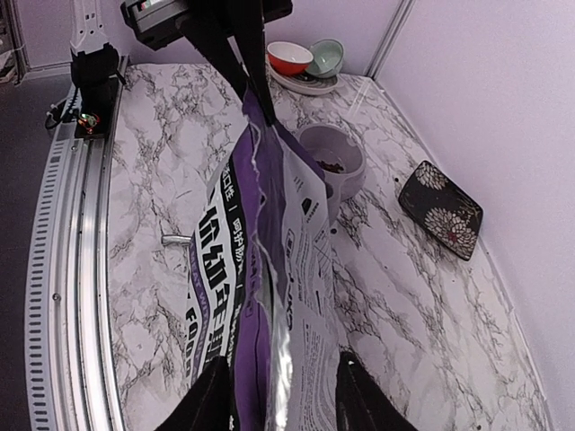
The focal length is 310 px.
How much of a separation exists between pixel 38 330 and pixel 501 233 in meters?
0.854

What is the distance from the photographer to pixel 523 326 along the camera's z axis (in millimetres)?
485

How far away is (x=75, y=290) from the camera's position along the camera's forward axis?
34.3cm

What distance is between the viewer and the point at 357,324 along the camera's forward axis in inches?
16.48

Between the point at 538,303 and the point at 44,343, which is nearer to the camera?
the point at 44,343

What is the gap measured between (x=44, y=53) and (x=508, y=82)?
3.609 feet

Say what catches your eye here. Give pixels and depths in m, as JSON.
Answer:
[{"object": "dark floral dish", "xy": [440, 209], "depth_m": 0.593}, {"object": "green bowl", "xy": [325, 56], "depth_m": 0.740}, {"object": "red bowl", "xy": [289, 56], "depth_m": 0.725}]

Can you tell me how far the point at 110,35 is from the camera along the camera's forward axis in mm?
600

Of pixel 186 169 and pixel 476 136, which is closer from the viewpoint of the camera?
pixel 186 169

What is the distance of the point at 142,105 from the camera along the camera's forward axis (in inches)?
22.38

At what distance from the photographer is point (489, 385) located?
398mm

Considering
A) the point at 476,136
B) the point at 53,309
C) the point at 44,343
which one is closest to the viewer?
the point at 44,343

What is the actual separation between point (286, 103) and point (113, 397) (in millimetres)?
644

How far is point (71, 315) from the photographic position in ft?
1.062

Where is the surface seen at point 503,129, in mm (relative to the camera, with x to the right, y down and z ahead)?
(484, -182, 533)

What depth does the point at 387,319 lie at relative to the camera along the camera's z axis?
0.434m

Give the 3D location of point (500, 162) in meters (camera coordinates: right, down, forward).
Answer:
(0.482, -0.113, 0.551)

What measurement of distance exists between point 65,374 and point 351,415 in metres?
0.376
